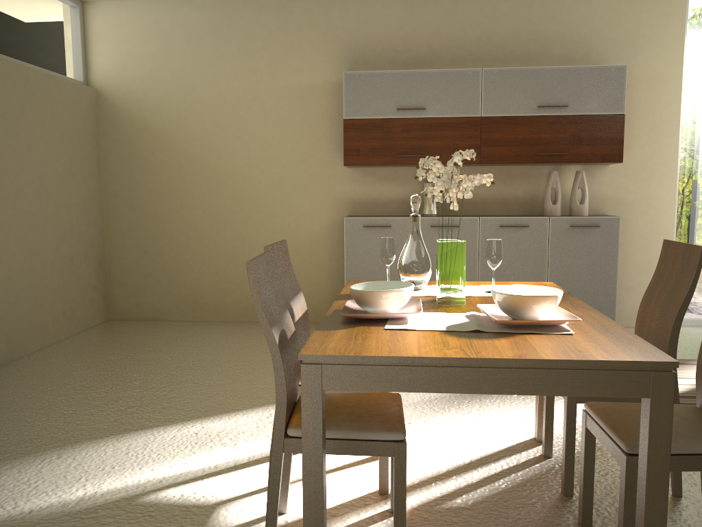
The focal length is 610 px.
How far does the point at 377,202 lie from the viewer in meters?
5.58

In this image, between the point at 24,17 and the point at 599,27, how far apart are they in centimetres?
473

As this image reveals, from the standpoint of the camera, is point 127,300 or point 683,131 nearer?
point 683,131

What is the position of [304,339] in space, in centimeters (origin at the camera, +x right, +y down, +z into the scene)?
(-21, 34, 270)

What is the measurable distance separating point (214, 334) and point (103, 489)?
2810 mm

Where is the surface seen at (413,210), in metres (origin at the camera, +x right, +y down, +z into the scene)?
(0.28, -0.24, 2.71)

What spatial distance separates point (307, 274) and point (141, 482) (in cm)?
326

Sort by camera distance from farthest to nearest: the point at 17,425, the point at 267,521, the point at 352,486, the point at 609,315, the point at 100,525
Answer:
the point at 609,315, the point at 17,425, the point at 352,486, the point at 100,525, the point at 267,521

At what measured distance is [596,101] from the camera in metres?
4.97

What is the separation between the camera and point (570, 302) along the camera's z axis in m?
2.41

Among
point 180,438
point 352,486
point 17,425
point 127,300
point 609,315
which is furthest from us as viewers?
point 127,300

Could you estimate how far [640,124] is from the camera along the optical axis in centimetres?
528

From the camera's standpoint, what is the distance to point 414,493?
8.22ft

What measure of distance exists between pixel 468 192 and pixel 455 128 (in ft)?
9.57

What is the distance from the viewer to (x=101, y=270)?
5.80m

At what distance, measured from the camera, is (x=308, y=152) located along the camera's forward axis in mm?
5583

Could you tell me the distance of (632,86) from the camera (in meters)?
5.25

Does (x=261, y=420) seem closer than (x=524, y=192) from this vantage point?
Yes

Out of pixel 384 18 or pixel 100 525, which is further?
pixel 384 18

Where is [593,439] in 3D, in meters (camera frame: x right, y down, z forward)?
(0.87, 0.63, 2.19)

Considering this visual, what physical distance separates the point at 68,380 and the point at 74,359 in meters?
0.56

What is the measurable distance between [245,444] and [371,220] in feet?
8.81

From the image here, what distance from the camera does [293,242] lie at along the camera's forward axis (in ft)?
18.7
